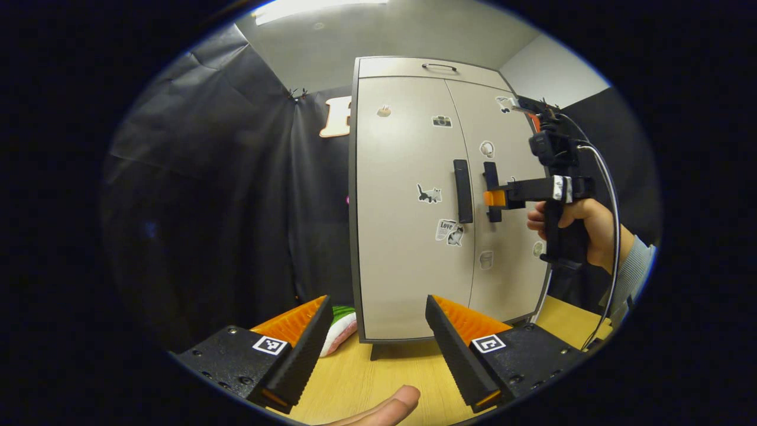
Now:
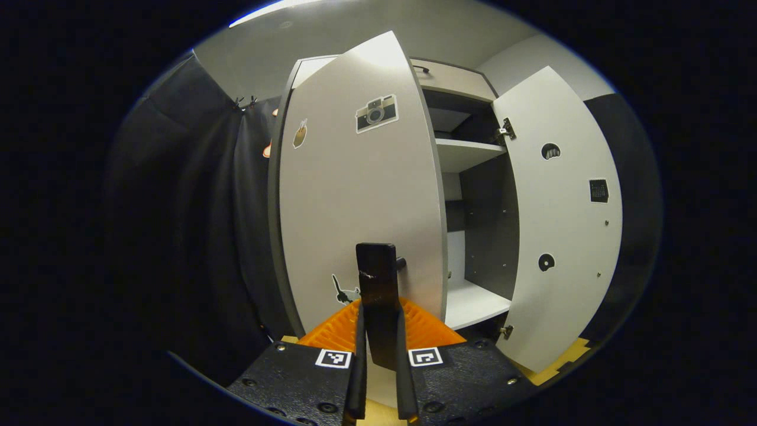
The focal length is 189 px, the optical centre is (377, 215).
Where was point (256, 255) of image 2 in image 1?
[306, 223]
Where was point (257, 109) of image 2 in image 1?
[310, 99]
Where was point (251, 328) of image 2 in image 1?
[287, 296]
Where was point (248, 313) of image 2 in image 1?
[287, 280]
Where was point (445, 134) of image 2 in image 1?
hidden
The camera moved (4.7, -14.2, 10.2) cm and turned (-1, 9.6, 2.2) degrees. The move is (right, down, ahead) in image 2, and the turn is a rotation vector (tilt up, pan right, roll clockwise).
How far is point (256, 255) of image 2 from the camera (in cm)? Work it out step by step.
Same point in image 1: (306, 223)
Lens distortion: too large to triangulate
Depth by eye: about 64.5 cm
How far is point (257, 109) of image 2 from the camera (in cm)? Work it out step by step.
Same point in image 1: (310, 99)
Lens distortion: too large to triangulate
Depth by eye: about 64.0 cm
